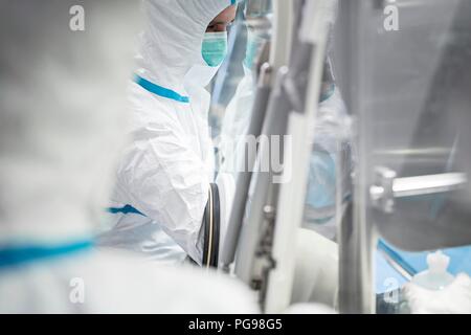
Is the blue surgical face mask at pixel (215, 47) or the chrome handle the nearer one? The chrome handle.
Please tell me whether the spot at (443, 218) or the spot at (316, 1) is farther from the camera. The spot at (443, 218).
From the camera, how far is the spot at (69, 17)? ~1.27 m.
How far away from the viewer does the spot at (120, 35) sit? ~1.27 m.
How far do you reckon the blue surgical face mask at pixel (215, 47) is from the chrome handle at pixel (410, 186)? ~0.88 m.
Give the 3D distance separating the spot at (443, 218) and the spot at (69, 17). ~1.02 m.
